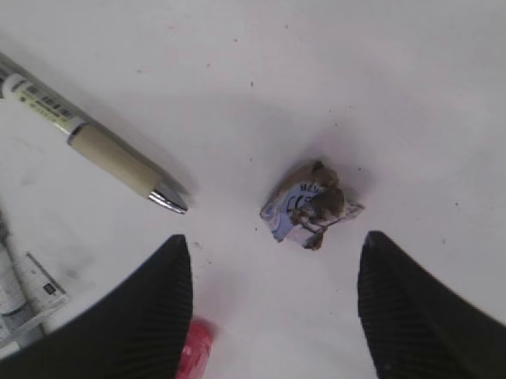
Query: For alignment with the pink sharpener @ (195, 350), would you move the gripper left or right?
Result: left
Query: How far away from the viewer does the pink sharpener @ (195, 350) sit? Give it in inches.
Result: 7.5 inches
